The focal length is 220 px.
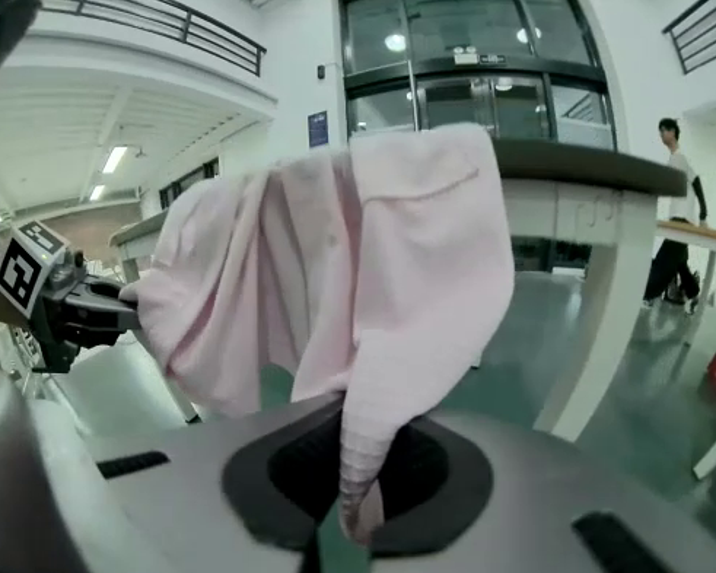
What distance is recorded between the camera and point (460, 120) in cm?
209.9

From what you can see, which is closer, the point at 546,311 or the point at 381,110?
the point at 546,311

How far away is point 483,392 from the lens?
0.80m

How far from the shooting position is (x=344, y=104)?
246.1 centimetres

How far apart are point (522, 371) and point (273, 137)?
3806 millimetres

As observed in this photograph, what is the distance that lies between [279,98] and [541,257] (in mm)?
4177

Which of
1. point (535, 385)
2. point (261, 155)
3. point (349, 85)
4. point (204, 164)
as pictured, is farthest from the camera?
point (204, 164)

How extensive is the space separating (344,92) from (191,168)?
369.3cm

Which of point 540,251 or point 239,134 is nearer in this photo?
point 540,251

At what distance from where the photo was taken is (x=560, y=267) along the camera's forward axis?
84.08 inches

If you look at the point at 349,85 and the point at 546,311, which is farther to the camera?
the point at 349,85

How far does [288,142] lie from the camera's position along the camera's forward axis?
8.871 ft

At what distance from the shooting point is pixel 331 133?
2.45 metres

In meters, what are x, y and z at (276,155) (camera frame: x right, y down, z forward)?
(-1.201, -1.918, 2.837)

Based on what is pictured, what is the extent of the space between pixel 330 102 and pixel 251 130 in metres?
1.44

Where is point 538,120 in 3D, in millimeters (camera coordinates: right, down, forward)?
(2090, -1940, 1723)

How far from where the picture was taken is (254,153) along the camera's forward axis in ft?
9.76

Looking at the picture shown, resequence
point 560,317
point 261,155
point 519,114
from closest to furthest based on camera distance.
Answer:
1. point 560,317
2. point 519,114
3. point 261,155

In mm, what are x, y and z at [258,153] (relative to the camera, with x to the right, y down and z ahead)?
(-1541, -2050, 2940)

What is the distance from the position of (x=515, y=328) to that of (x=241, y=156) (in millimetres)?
4236

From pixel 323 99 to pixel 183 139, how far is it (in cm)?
288.2

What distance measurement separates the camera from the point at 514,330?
120.4cm

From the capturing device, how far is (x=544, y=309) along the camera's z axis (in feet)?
4.58
